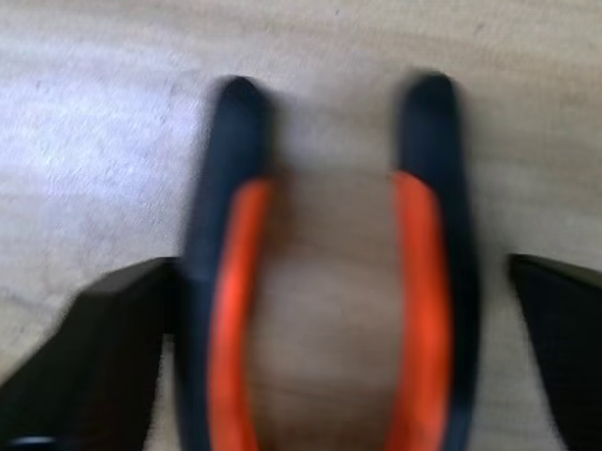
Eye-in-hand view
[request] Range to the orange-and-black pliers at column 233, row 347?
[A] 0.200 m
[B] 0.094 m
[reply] B
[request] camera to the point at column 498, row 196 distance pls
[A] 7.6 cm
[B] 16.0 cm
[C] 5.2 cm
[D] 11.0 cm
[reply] D
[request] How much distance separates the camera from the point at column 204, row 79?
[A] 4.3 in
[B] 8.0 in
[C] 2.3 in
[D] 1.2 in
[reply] A
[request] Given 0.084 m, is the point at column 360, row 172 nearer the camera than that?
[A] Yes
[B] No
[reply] B
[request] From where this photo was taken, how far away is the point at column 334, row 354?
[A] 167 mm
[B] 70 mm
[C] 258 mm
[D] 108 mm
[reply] D
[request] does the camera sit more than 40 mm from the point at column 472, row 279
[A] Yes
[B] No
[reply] A
